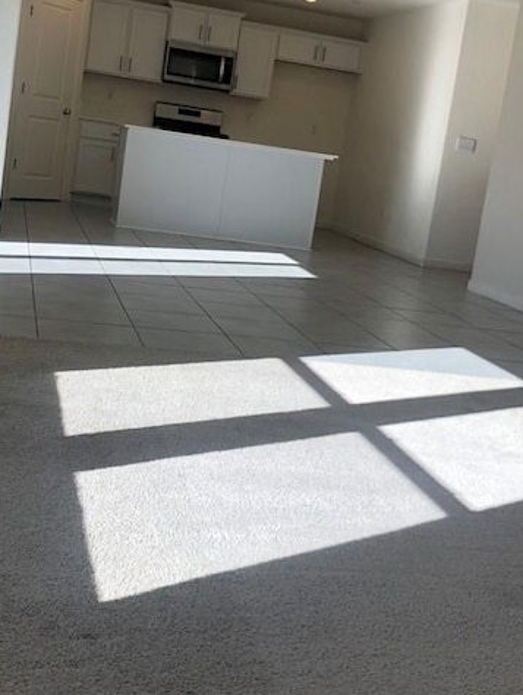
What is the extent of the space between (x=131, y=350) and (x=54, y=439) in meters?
1.29

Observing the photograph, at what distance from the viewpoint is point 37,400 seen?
3437 millimetres

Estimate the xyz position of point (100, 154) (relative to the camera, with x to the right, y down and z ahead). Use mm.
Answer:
(-1792, -2150, 10785)

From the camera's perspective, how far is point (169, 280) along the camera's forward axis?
6312 millimetres

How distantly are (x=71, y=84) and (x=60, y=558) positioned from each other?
8396 millimetres

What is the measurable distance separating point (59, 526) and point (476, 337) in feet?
13.0

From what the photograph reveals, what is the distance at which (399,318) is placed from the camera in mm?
6270

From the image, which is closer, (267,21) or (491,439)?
(491,439)

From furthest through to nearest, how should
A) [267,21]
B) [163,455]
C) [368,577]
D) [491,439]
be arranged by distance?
[267,21] > [491,439] > [163,455] > [368,577]

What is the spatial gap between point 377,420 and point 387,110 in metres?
7.17

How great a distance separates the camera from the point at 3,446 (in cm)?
295

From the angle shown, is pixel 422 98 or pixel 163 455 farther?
pixel 422 98

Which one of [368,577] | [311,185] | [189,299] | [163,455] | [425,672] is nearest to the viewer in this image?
[425,672]

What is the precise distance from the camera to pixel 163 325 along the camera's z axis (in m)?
4.97

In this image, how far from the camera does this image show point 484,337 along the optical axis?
6.01m

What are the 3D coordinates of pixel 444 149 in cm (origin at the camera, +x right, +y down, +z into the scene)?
(170, -184, 907)

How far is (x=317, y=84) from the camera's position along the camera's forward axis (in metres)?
11.4

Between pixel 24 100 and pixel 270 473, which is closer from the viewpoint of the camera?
pixel 270 473

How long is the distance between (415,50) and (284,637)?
28.3 feet

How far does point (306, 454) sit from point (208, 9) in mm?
8246

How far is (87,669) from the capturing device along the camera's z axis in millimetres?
1887

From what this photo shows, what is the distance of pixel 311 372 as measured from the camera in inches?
177

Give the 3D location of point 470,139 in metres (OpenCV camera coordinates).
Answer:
(1.96, -1.94, 9.11)
